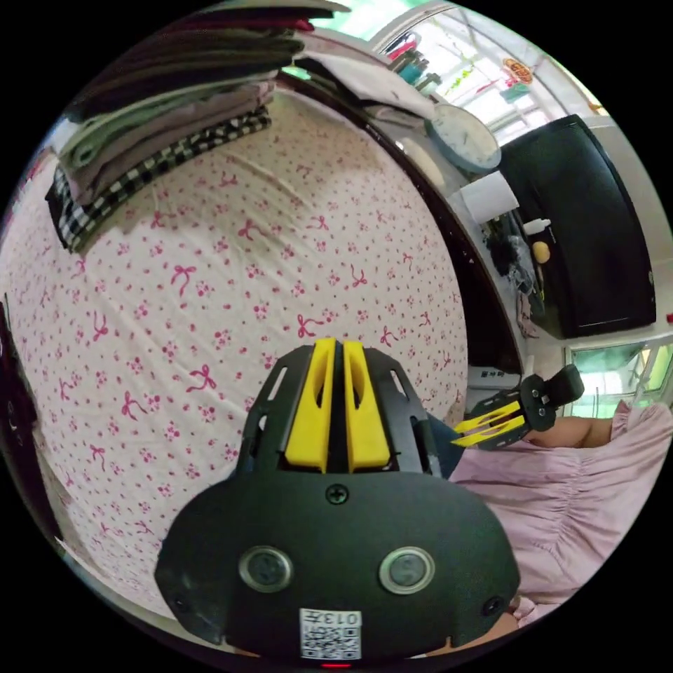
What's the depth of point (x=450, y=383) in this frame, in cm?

34.7cm

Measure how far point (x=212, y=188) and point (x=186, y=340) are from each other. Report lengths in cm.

19.6cm

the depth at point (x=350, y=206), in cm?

27.1cm

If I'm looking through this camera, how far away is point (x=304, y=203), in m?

0.235m

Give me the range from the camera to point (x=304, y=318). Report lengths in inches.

8.8in

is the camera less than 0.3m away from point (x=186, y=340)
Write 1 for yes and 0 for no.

1

